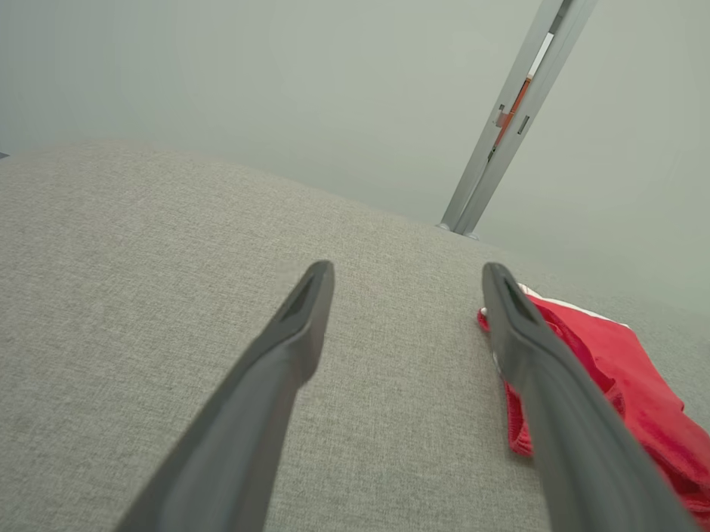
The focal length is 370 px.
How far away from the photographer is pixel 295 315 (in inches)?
3.35

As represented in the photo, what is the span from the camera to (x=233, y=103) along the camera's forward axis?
69.6 cm

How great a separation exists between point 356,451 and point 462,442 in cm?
6.8

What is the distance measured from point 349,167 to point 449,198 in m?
0.213

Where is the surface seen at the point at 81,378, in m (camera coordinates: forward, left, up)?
(0.202, 0.141, -0.058)

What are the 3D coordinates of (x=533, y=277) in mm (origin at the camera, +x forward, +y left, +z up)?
(414, -211, -13)

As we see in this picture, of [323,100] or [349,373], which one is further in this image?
[323,100]

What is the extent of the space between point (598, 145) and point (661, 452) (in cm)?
61.8

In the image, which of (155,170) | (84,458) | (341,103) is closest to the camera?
(84,458)

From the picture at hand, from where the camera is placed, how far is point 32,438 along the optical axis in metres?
0.177

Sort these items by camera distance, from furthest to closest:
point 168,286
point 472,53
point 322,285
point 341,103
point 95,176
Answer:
point 341,103
point 472,53
point 95,176
point 168,286
point 322,285

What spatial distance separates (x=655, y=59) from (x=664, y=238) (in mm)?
370

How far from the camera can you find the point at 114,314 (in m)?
0.235

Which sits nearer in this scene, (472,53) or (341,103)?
(472,53)

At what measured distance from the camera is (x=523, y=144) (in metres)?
0.652

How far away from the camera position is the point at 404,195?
74.4 cm

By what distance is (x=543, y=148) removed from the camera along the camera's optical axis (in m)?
0.649

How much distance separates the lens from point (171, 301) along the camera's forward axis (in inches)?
9.93

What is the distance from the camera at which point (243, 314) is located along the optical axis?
257 mm

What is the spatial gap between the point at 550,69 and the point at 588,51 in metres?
0.065

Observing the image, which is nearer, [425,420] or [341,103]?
[425,420]

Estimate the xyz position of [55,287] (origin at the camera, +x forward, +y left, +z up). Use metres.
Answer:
(0.241, 0.184, -0.013)

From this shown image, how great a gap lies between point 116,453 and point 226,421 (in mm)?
159
